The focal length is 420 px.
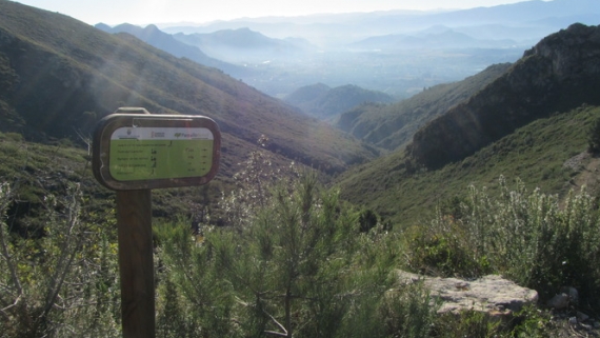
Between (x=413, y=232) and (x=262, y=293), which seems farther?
(x=413, y=232)

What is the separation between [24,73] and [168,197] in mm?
36101

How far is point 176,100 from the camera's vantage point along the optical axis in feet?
241

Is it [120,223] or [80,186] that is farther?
[80,186]

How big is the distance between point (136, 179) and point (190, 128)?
1.02 ft

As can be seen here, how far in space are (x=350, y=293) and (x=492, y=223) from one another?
9.06 ft

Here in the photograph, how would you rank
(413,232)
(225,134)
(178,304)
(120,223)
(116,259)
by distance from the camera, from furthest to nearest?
1. (225,134)
2. (413,232)
3. (116,259)
4. (178,304)
5. (120,223)

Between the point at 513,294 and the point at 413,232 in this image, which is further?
the point at 413,232

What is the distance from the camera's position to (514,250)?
3374mm

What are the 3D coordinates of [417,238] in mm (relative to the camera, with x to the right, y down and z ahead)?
(1186, 703, 4214)

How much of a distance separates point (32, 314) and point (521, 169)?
3759 cm

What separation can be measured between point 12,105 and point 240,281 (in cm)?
5220

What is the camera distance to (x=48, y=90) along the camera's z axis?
4954 cm

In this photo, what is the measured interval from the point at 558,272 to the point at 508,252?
39 centimetres

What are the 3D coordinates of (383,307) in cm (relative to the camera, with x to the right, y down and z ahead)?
(42, 71, 211)

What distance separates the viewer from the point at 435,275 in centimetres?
350

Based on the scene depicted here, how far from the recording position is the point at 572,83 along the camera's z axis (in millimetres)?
42177

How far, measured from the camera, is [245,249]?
6.23 ft

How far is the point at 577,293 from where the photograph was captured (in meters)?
3.03

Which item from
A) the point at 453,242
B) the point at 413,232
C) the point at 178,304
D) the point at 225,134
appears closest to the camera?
the point at 178,304

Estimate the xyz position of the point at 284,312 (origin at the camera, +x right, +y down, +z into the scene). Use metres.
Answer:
(-0.07, 0.68, 1.97)

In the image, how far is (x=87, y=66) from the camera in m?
62.1

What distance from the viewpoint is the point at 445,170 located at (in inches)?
1790
